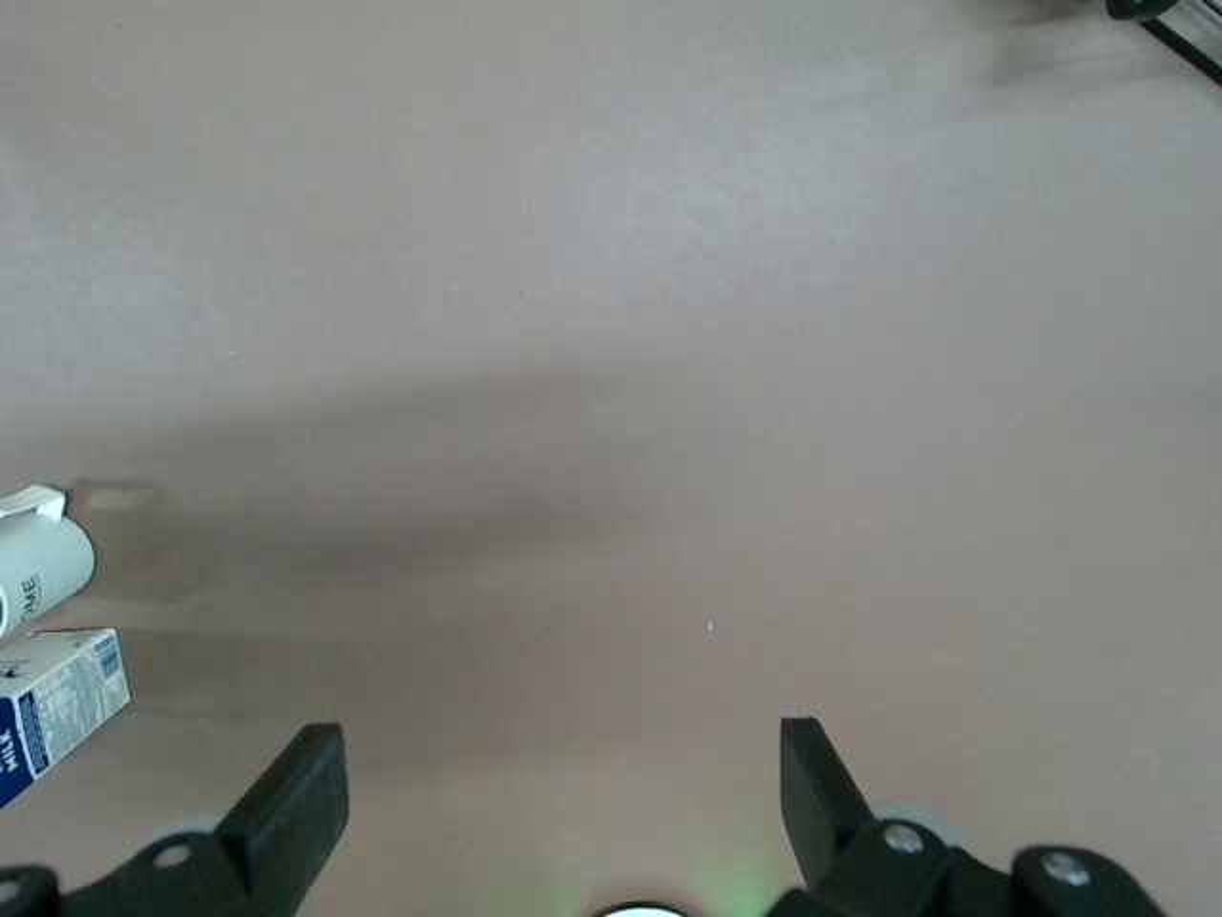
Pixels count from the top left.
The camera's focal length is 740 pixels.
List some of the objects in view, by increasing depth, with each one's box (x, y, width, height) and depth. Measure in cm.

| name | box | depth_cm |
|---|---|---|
| white mug | [0, 485, 95, 153] | 54.5 |
| blue and white box | [0, 629, 130, 179] | 54.7 |

